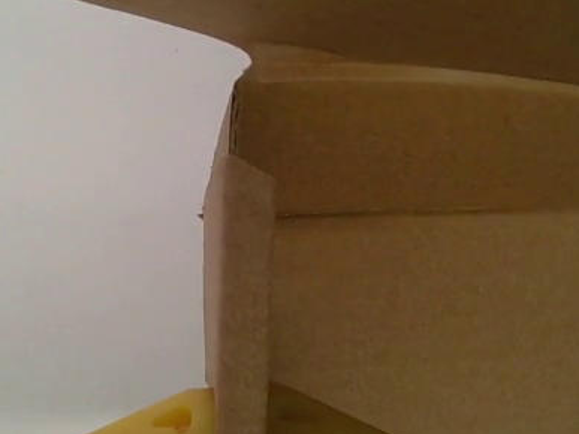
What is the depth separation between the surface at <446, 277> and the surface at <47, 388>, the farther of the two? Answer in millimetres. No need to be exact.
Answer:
84 mm
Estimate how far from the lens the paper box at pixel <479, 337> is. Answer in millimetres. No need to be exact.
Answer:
144 mm
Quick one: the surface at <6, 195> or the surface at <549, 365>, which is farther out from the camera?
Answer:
the surface at <6, 195>
